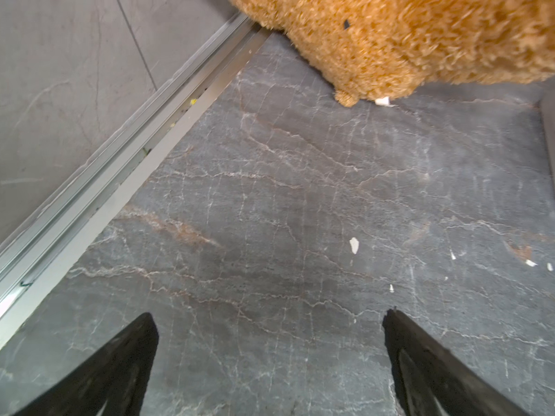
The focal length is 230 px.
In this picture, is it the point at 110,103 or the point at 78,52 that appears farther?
the point at 110,103

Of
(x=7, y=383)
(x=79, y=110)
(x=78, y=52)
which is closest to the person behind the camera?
(x=7, y=383)

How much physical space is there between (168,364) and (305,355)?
7.6 centimetres

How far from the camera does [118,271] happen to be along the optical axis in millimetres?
141

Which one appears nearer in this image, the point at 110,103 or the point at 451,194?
the point at 451,194

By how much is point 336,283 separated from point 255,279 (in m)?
0.052

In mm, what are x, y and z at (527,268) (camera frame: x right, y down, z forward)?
(174, 40, 170)

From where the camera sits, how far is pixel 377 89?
0.553 feet

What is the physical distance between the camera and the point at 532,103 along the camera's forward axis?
22.4 cm

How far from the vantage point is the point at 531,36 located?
0.313ft

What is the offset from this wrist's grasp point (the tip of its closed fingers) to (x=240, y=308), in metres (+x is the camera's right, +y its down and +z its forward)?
(-0.020, 0.009, 0.044)

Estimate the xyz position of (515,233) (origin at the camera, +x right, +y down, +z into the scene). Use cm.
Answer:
(17.6, 1.7, 17.8)

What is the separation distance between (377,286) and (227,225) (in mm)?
106

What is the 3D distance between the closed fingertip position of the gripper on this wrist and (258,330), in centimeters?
4.7

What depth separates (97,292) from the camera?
0.448ft

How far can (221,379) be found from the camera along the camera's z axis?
129 mm

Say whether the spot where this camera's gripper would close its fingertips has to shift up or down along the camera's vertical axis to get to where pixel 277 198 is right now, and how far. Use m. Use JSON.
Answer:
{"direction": "up", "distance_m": 0.054}

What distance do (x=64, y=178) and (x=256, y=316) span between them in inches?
7.88

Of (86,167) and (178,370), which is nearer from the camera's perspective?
(178,370)

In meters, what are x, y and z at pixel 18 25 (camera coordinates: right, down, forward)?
(-0.155, -0.101, 0.130)

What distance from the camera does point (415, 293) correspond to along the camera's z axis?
0.511 feet

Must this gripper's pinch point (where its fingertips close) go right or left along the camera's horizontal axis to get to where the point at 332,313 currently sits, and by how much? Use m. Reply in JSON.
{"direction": "right", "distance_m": 0.036}

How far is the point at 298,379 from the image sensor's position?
133mm

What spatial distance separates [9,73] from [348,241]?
0.239 meters

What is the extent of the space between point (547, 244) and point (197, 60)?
36.4 centimetres

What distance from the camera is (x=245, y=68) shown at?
0.675 ft

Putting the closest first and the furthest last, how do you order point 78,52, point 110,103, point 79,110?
point 78,52 → point 79,110 → point 110,103
